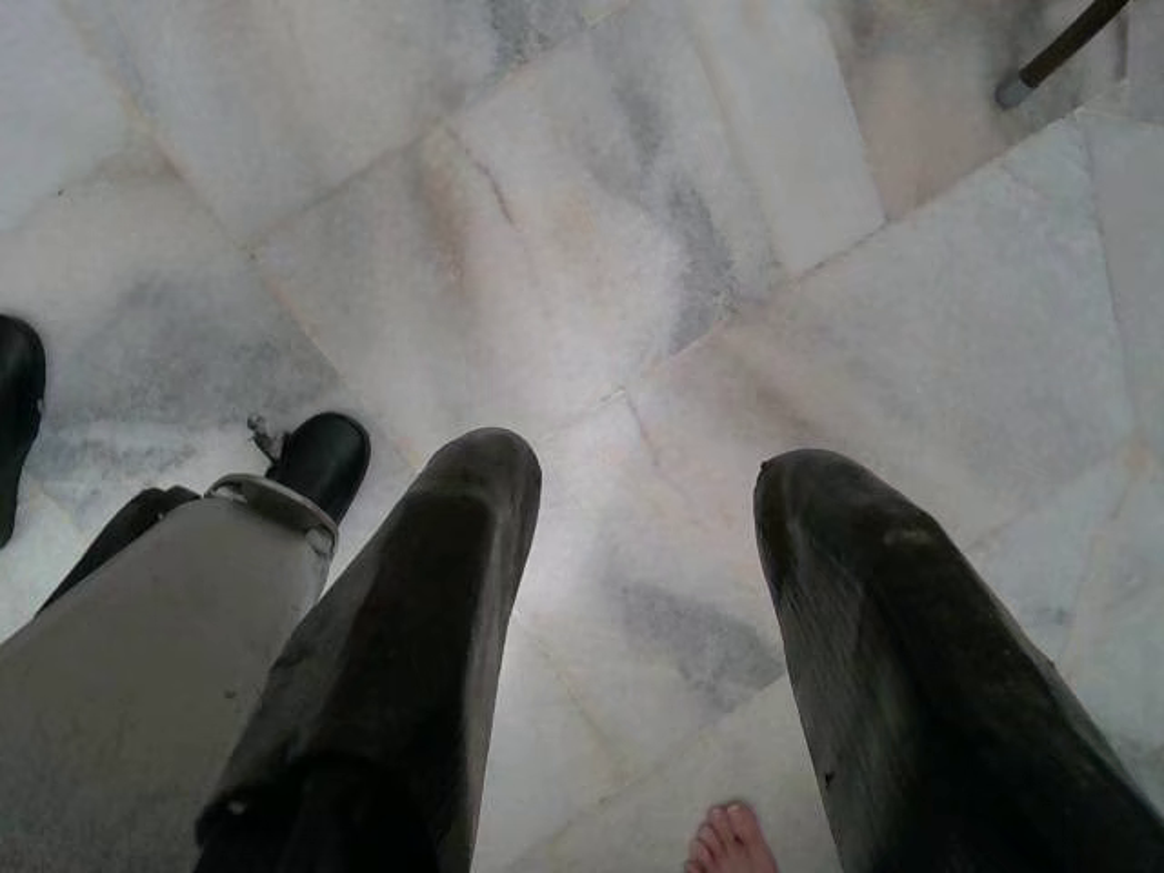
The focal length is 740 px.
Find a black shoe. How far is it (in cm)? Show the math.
Position in the image: (324, 455)
Endpoints: (285, 440), (363, 479)
Size in the image = √((363 - 285)² + (479 - 440)²) = 87 px
Real size ≈ 7.4 cm
Distance from the camera = focal length · real size / size in the image = 740 · 7.4 / 87 = 62.9 cm
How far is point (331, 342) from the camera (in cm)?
63.2
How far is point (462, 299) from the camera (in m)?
0.646
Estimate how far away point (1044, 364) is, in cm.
73.4
